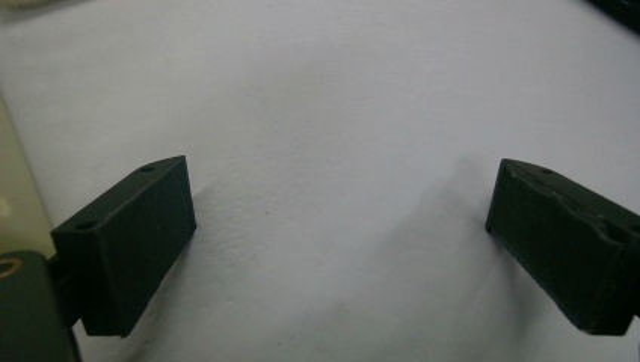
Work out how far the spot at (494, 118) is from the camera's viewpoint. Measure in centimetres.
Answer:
12.2 centimetres
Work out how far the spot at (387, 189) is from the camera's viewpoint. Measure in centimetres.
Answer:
10.8 centimetres
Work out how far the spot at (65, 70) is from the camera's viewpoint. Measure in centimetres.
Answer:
12.1 centimetres
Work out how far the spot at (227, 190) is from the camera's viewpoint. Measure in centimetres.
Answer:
10.5 centimetres
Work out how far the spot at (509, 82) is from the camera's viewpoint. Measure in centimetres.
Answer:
13.0 centimetres
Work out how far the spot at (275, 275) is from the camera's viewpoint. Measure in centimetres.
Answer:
9.5 centimetres
